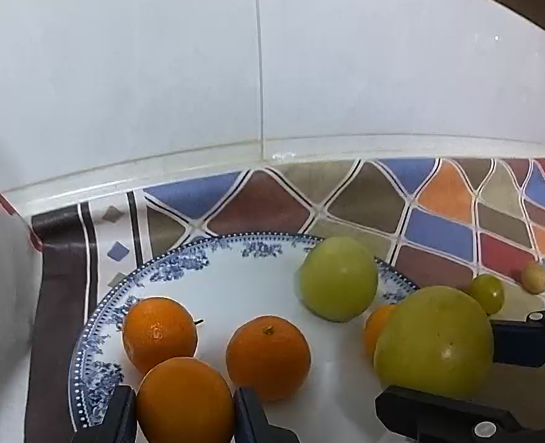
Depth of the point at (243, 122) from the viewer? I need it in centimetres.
31.0 centimeters
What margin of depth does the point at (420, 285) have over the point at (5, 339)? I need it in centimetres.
10.3 centimeters
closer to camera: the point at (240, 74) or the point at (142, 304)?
the point at (142, 304)
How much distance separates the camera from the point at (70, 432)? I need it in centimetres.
14.3 centimeters
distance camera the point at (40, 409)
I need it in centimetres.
15.2 centimeters
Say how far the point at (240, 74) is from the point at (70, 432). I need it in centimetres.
27.3 centimeters
